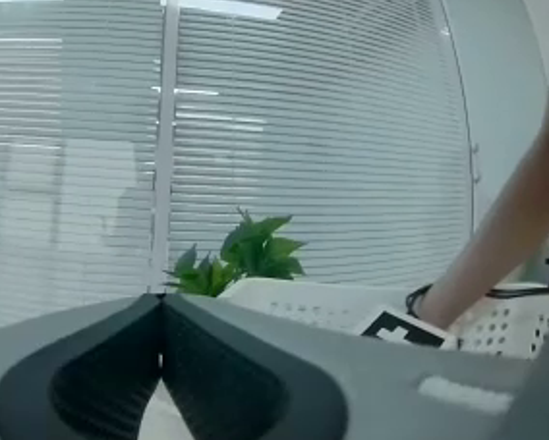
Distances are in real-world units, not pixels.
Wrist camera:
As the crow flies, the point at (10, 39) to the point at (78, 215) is 498 mm.
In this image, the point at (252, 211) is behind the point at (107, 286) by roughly 134 mm.
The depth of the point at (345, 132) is 838 mm.
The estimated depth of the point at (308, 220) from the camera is 807 mm.
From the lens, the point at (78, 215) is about 558 mm away.
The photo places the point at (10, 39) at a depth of 421 mm.
